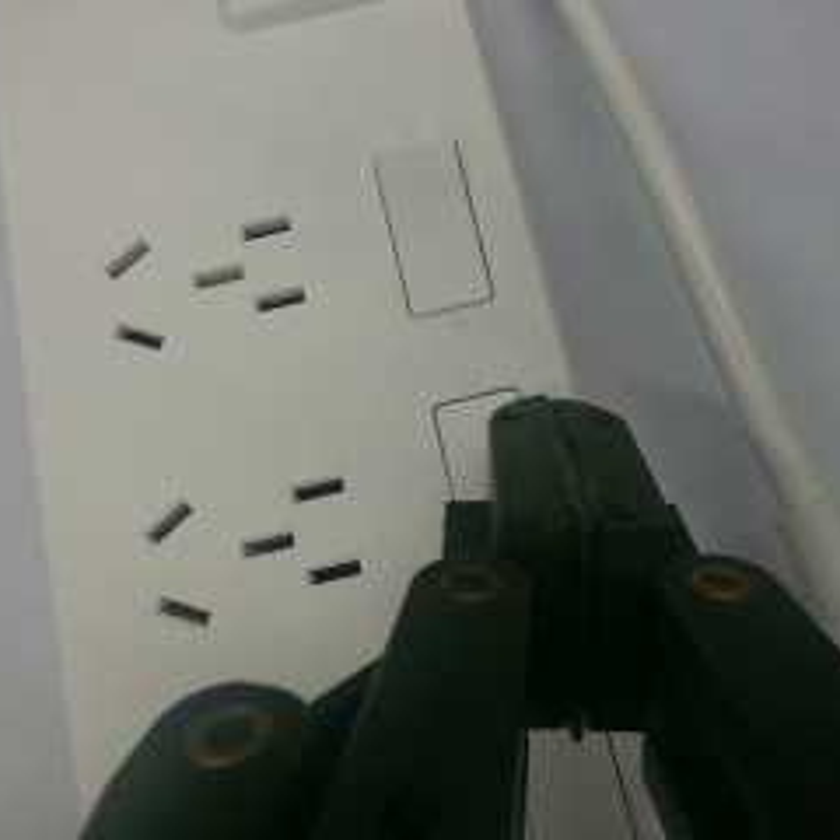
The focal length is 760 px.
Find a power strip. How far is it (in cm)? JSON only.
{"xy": [278, 285], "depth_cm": 12.3}
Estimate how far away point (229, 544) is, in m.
0.114
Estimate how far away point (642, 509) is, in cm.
7.8
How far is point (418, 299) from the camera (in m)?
0.121
